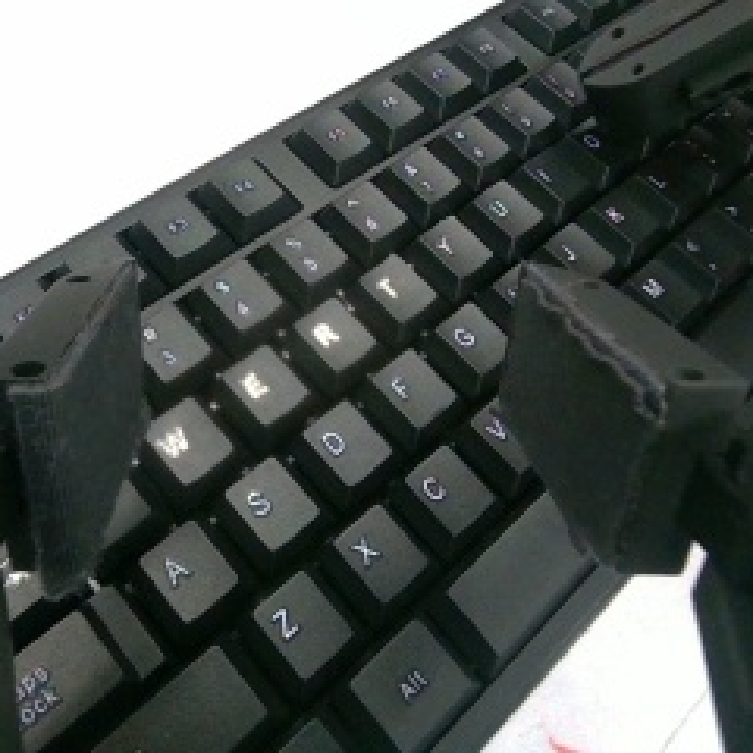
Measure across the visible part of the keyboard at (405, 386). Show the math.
Physical size ≈ 13.1 cm
Edge pixels: (265, 134), (556, 658)
Size in pixels = √((556 − 265)² + (658 − 134)²) = 599 px
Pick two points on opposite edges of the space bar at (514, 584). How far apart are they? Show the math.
Physical size ≈ 1.5 cm
Edge pixels: (483, 554), (546, 616)
Size in pixels = √((546 − 483)² + (616 − 554)²) = 88 px
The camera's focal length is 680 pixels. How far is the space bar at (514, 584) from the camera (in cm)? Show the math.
Distance from the camera = focal length × physical size ÷ size in pixels = 680 × 1.5 ÷ 88 = 11.6 cm
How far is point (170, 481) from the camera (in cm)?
12.4
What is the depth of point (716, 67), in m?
0.15
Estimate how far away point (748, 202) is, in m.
0.17
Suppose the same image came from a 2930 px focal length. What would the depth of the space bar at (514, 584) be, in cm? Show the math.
Distance from the camera = focal length × physical size ÷ size in pixels = 2930 × 1.5 ÷ 88 = 49.9 cm
